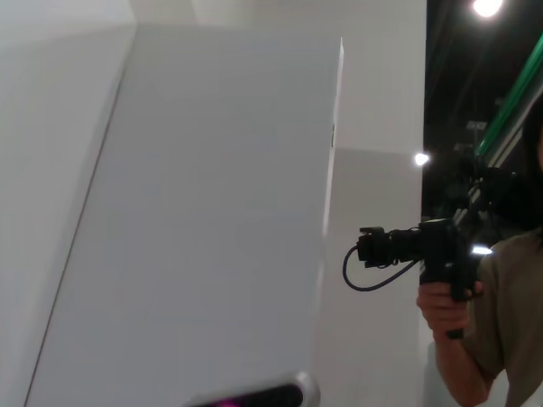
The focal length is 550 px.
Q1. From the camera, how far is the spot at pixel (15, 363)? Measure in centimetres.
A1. 74.6

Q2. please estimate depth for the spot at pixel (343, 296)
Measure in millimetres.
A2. 1767

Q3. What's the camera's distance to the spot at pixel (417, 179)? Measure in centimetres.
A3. 192.4

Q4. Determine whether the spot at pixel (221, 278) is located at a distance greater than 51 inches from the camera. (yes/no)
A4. No.

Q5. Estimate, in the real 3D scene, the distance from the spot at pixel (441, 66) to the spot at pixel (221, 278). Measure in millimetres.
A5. 3709

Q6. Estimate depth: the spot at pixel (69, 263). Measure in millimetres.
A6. 861

